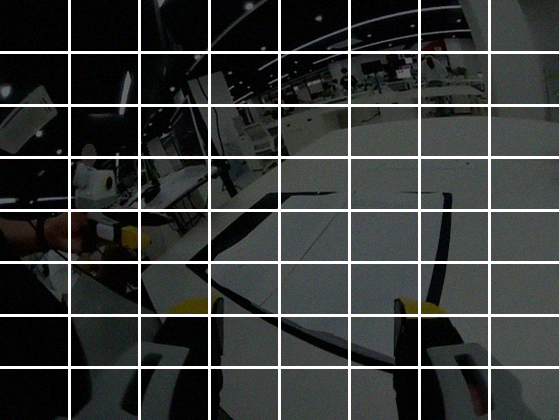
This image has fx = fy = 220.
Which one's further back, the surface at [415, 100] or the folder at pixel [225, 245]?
The surface at [415, 100].
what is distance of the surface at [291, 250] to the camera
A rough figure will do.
350 mm.
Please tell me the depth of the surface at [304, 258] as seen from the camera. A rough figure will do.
317 mm.
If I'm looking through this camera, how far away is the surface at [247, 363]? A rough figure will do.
203 mm.
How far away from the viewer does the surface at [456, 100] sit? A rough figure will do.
2920 mm.
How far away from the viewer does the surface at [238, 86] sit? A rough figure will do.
4986 mm.
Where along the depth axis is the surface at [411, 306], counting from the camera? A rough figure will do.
71 mm.
